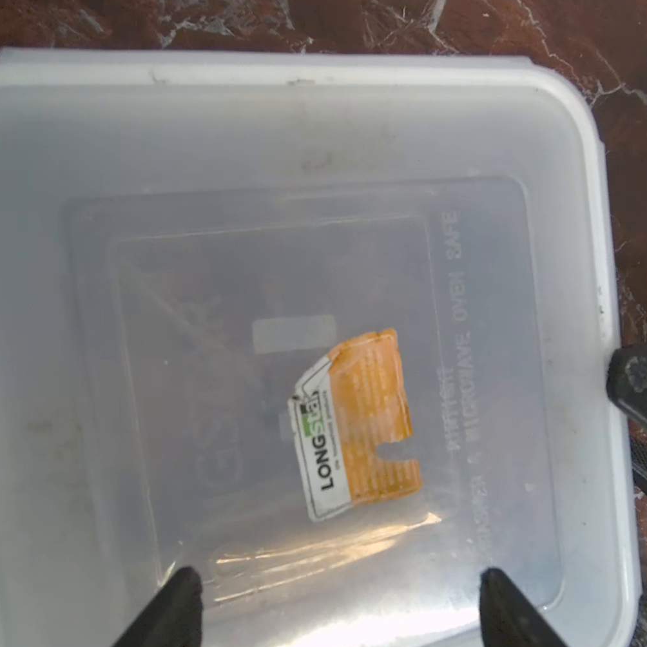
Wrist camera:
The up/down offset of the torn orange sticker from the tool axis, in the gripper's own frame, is ten millimetres up.
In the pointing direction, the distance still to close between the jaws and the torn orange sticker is fifty-nine millimetres.
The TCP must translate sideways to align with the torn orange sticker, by seven millimetres to the right.
